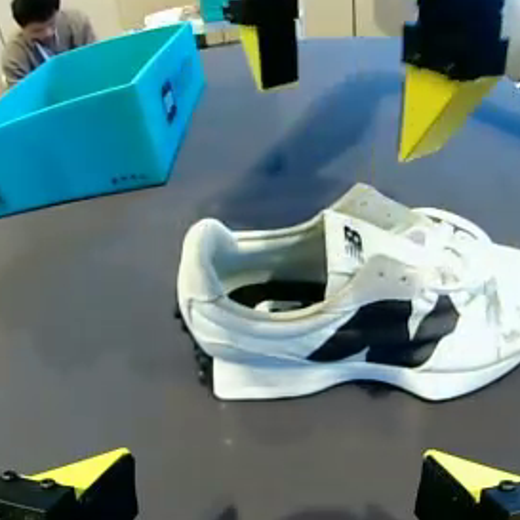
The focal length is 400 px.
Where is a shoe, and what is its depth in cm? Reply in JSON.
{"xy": [380, 290], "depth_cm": 22.0}
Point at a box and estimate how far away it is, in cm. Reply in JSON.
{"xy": [90, 124], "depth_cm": 39.4}
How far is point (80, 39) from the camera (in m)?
1.439
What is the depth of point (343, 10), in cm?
182.4
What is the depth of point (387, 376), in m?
0.267
